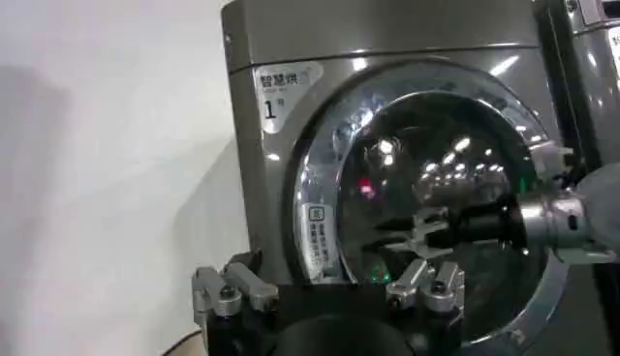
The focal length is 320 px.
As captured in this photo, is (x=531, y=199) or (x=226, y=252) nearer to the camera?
(x=531, y=199)

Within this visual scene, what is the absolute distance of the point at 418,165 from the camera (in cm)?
60.8

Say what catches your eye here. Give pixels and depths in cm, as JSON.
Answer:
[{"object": "dryer door", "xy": [426, 145], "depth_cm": 60.6}]

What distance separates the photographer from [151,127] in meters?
1.180

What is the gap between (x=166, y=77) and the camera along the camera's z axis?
1.225m

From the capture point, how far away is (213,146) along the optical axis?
1.216 metres

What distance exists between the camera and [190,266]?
1.115 meters

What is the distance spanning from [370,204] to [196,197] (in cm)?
78.7

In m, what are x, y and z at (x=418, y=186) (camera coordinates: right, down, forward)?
(0.205, 0.008, 0.606)

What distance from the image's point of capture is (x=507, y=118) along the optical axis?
596mm

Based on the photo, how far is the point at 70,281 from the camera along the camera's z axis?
1.035 m

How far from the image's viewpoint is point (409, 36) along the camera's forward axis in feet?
2.001

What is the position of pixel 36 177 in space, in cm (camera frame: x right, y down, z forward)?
(-92.4, -1.6, 106.7)

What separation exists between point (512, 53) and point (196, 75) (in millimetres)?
1063

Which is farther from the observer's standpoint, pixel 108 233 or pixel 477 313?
pixel 108 233

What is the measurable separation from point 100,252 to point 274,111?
0.909 meters

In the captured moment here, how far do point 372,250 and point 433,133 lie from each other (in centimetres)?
24.8

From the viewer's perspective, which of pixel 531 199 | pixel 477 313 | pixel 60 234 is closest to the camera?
pixel 531 199
